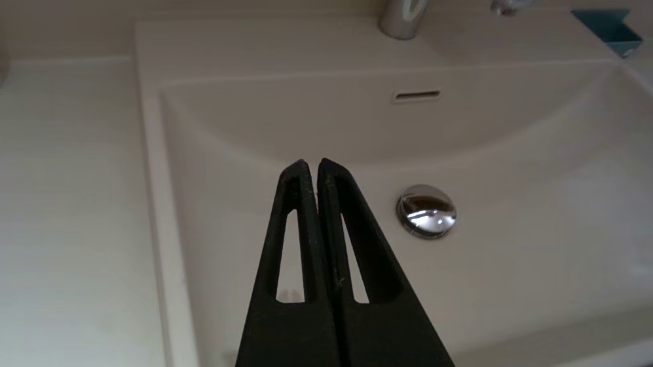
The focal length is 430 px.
Measured across, the round chrome drain plug comes to 7cm.
